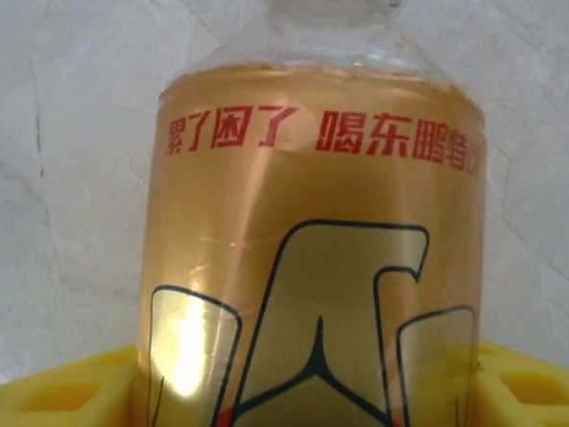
The range from the camera to the bottle at pixel <311, 241> is six centimetres.
Of the spot at <546, 172> and the spot at <244, 204>, the more remote from the camera is the spot at <546, 172>.
The spot at <240, 241> lies at roughly six centimetres from the camera.
Of the spot at <296, 402> and the spot at <99, 76>, the shallower in depth is the spot at <296, 402>.
The depth of the spot at <544, 254> is twelve centimetres.
